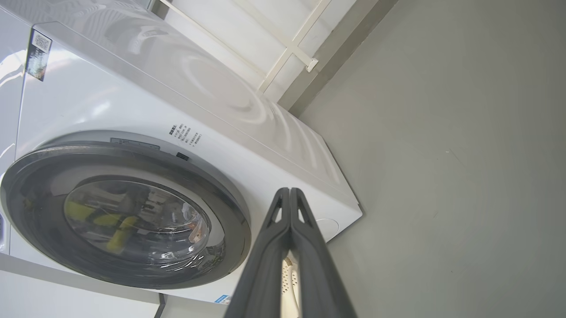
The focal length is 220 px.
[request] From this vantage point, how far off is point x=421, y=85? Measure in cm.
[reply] 56.4
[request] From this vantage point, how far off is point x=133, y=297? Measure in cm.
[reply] 120.3
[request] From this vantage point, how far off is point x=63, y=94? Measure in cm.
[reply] 28.3
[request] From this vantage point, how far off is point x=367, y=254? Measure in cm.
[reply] 47.4
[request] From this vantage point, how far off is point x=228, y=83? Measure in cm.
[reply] 52.0
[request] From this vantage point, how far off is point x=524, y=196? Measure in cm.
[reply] 30.6
